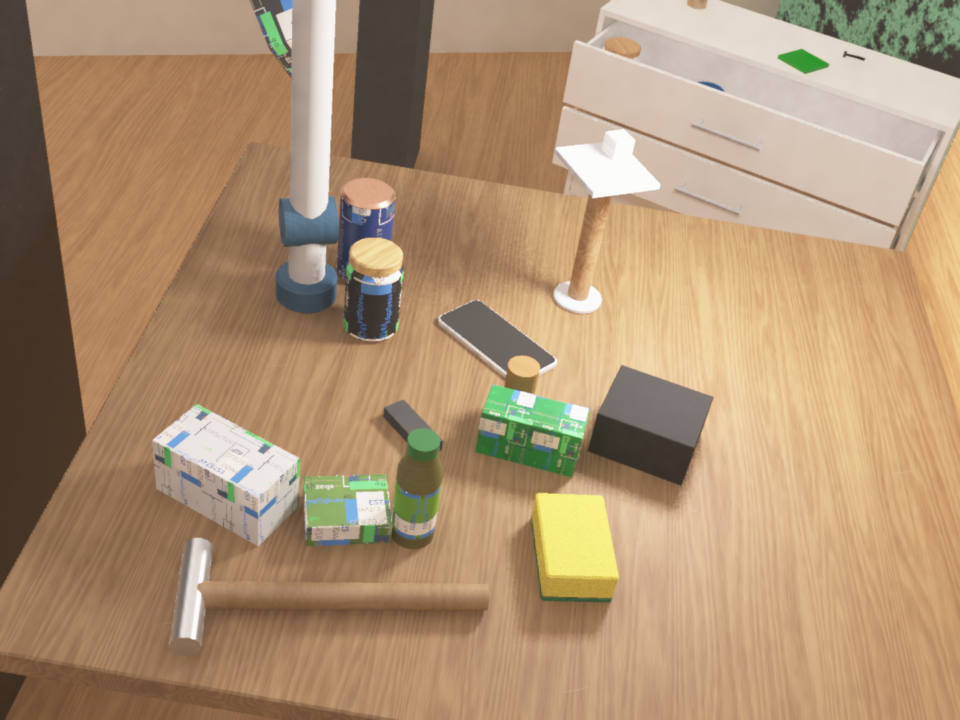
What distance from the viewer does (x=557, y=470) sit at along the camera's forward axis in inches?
47.58

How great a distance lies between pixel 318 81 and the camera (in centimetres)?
118.8

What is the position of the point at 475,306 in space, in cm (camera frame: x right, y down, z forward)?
(-0.6, -6.6, 140.4)

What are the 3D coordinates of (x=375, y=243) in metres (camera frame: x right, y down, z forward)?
(-0.120, -0.133, 1.302)

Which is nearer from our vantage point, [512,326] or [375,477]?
[375,477]

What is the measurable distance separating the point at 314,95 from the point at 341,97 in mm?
2627

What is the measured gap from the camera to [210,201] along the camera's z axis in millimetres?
3191

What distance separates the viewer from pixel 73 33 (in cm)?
368.7

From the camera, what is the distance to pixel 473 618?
1.056 metres

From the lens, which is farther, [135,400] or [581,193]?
[581,193]

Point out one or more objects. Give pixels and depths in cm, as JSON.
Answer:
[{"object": "jar", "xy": [373, 289], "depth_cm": 128.3}, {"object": "phone", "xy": [492, 337], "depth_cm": 136.2}]

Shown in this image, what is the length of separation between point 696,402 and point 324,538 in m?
0.431

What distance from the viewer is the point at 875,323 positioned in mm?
1496

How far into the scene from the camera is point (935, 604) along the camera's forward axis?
1.138 m

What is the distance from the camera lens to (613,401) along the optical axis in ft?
4.015

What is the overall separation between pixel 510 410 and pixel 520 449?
45 millimetres

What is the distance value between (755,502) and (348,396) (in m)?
0.458

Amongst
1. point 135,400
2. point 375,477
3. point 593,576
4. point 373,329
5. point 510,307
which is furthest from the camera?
point 510,307
